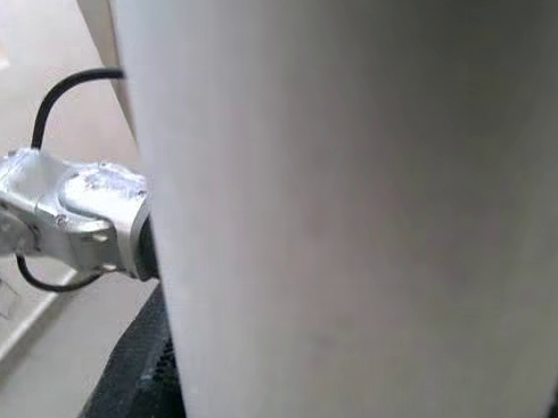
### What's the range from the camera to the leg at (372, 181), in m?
Roughly 0.044 metres from the viewpoint.

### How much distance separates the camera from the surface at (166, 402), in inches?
Its depth is about 2.5 inches.

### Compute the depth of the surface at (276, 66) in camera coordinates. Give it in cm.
4.1 centimetres or so.

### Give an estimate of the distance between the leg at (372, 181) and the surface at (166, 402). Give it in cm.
About 4.3 centimetres apart.

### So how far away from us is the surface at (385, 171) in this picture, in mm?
44 millimetres or so.

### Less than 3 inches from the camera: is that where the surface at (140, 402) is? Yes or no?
Yes.

